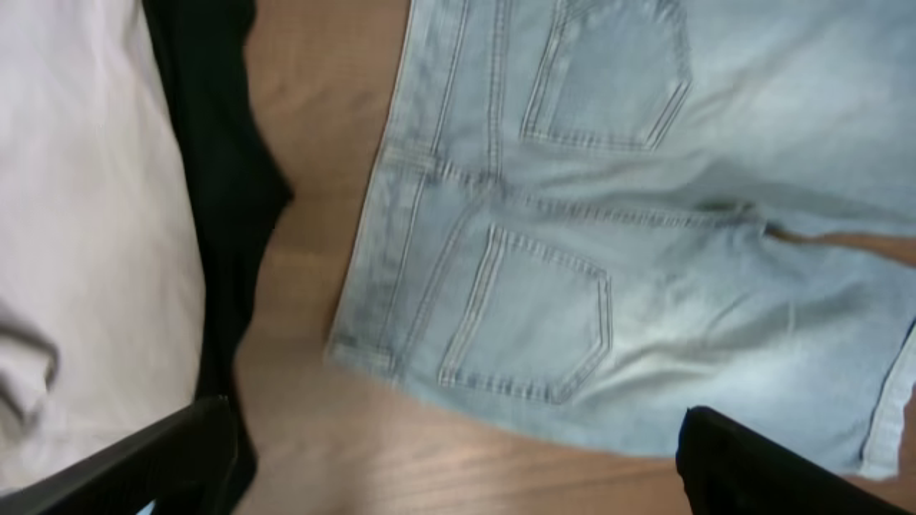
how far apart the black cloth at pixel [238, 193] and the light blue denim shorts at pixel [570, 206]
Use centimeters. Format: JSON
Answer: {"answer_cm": 25.1}
